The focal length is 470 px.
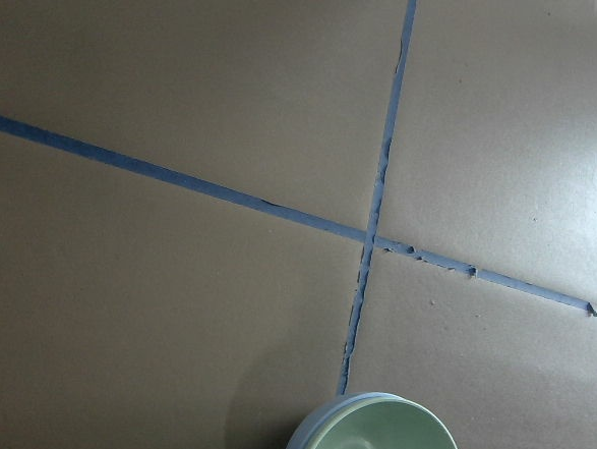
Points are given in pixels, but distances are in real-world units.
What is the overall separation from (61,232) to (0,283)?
4.8cm

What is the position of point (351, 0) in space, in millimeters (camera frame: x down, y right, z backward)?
(-205, 48, -434)

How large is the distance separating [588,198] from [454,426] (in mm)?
315

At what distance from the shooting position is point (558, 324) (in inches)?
20.18

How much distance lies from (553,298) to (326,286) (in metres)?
0.28

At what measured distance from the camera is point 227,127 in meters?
0.38

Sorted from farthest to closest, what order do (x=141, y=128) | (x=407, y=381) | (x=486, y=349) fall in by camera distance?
(x=486, y=349) → (x=407, y=381) → (x=141, y=128)

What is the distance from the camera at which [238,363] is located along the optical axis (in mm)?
362

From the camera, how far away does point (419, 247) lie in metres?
0.44

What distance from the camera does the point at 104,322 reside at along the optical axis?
0.33 metres

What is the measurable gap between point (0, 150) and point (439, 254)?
36.7 centimetres

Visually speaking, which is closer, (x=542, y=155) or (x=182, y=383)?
(x=182, y=383)

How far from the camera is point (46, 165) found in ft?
1.05

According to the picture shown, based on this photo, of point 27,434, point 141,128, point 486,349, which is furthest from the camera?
point 486,349

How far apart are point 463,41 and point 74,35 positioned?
36.5 centimetres

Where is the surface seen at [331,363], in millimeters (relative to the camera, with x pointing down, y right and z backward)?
(117, 27, -395)

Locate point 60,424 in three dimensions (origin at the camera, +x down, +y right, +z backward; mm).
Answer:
(131, -156, -311)

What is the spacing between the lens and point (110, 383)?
1.066 ft

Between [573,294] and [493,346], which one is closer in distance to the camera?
[493,346]

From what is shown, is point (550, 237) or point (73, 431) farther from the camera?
point (550, 237)

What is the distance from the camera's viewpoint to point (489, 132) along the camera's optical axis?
1.617 feet

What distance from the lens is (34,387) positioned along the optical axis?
1.006 ft

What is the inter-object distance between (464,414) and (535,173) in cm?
26.8
